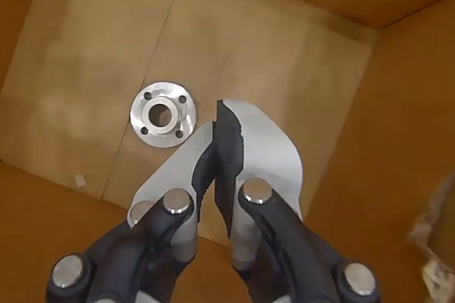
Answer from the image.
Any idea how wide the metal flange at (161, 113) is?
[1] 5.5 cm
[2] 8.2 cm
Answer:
1
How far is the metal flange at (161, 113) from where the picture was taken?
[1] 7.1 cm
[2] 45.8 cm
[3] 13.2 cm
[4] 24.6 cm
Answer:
4
